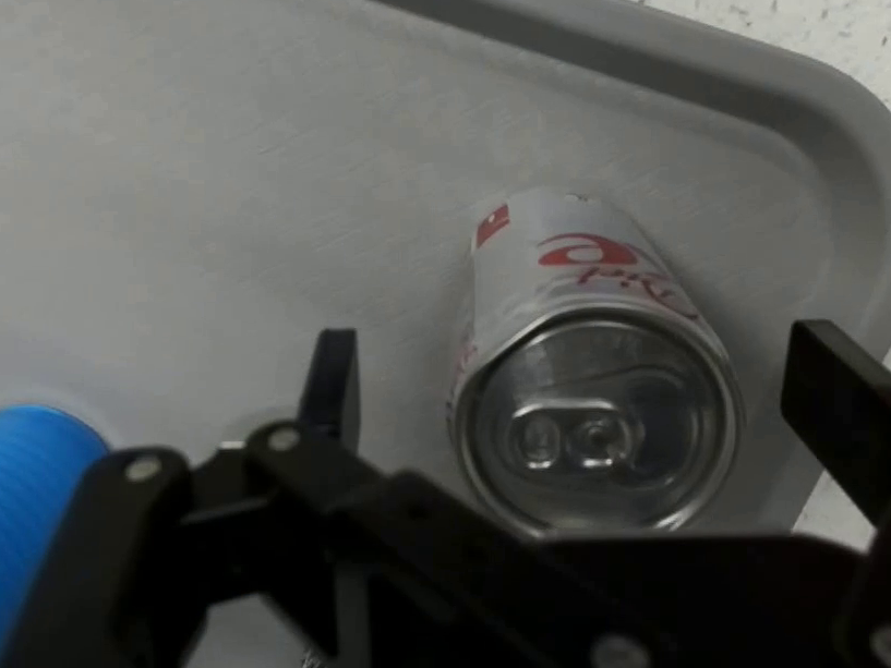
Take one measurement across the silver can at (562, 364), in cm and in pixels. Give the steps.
True size ≈ 5.2 cm
Endpoints: (458, 349), (739, 391)
Size in pixels = √((739 - 458)² + (391 - 349)²) = 284 px
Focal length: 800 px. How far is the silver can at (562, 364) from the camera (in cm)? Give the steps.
Depth = focal length · true size / size in pixels = 800 · 5.2 / 284 = 14.6 cm
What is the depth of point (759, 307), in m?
0.25
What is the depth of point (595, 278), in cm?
15.1
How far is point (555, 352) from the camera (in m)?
0.14
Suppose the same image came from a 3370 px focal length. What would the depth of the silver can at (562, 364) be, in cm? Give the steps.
Depth = focal length · true size / size in pixels = 3370 · 5.2 / 284 = 61.7 cm
